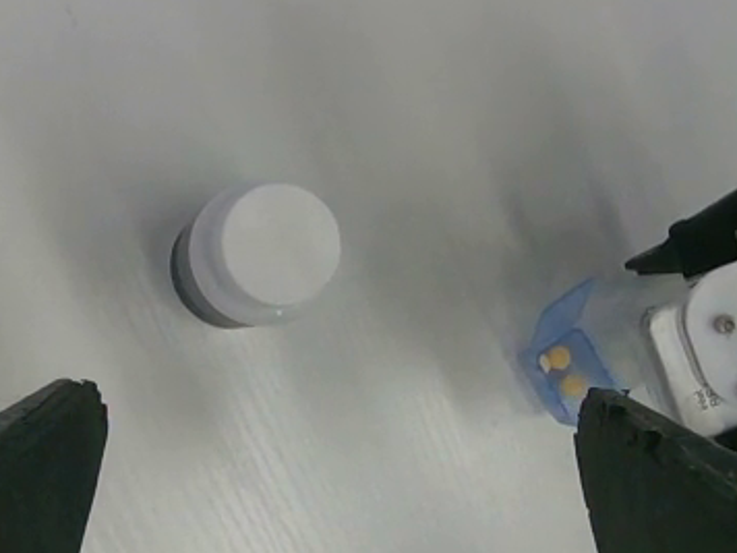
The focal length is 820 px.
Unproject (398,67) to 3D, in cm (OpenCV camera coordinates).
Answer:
(1.3, -9.3, 36.6)

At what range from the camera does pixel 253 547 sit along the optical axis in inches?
12.90

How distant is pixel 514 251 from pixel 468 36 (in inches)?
4.01

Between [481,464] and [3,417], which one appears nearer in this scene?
[3,417]

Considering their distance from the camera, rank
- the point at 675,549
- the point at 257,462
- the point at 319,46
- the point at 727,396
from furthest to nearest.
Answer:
the point at 319,46, the point at 257,462, the point at 727,396, the point at 675,549

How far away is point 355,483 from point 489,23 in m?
0.219

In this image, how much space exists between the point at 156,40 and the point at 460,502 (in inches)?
9.29

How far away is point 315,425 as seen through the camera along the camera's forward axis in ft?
1.118

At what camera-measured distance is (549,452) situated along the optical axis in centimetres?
37.9

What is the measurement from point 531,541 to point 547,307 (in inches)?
4.28

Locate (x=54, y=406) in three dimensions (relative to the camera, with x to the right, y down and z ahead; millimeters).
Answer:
(-49, 20, 125)

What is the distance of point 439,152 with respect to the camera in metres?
0.370

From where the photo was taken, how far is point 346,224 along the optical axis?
1.157 feet

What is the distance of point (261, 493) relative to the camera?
330mm

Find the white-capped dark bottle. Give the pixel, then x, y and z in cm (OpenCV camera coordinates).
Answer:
(253, 255), at (-3.5, -0.6, 24.9)

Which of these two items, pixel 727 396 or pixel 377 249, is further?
pixel 377 249

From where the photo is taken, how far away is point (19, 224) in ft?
1.005

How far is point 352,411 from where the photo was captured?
0.347m
